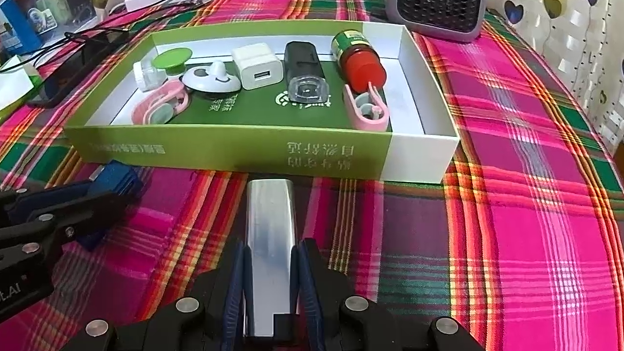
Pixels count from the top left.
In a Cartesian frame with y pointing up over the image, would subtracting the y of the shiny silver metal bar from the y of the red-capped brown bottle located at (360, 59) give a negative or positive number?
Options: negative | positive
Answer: positive
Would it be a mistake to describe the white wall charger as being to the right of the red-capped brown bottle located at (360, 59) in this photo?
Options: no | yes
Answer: yes
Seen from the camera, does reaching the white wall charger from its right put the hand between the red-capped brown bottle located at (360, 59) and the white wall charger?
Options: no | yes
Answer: yes
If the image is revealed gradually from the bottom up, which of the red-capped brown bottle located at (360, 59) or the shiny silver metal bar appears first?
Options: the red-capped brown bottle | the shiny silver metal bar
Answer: the shiny silver metal bar
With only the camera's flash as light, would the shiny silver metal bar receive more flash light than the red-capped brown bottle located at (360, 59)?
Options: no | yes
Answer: yes
